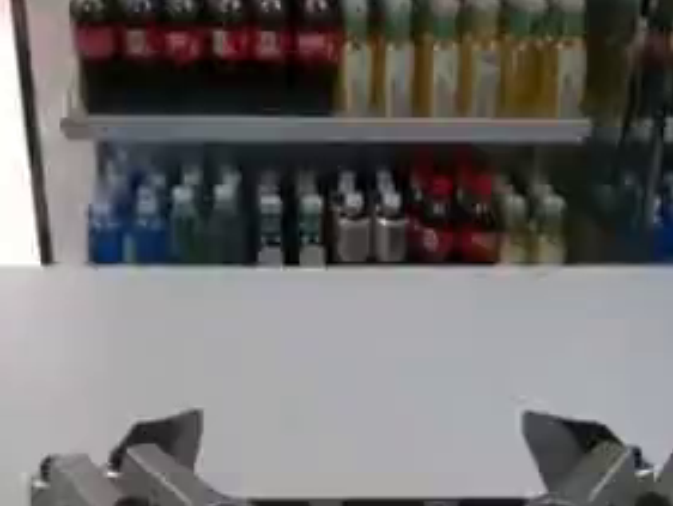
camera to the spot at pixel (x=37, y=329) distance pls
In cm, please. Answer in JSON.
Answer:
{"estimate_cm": 51.4}
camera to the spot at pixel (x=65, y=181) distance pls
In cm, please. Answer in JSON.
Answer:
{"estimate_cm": 148.6}
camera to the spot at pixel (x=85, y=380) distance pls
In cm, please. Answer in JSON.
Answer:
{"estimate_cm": 46.3}
